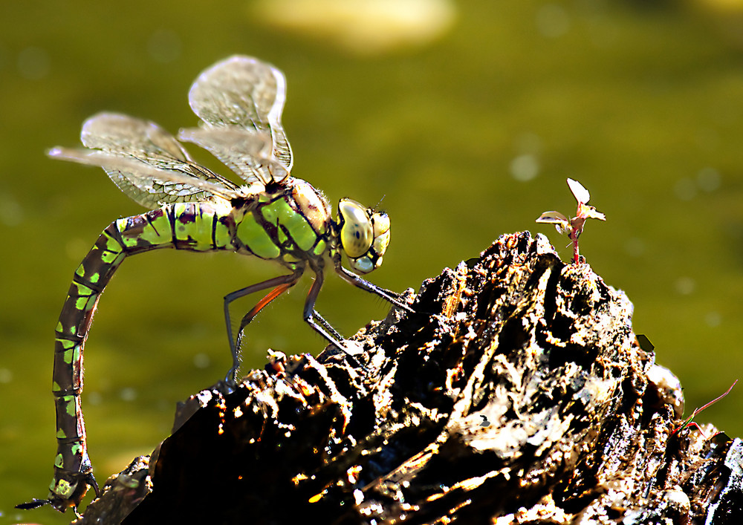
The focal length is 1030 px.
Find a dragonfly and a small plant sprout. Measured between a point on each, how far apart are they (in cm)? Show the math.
Dragonfly: pixel (206, 226), depth ≈ 13.4 cm
Small plant sprout: pixel (576, 220), depth ≈ 12.7 cm
Gap in the image plane ≈ 4.7 cm
Depth gap = 13.4 - 12.7 = 0.7 cm
Total distance = √(gap in the image plane² + depth gap²) = √(4.7² + 0.7²) = 4.8 cm
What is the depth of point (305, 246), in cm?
13.4
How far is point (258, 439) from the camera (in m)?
0.119
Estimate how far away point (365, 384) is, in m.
0.122
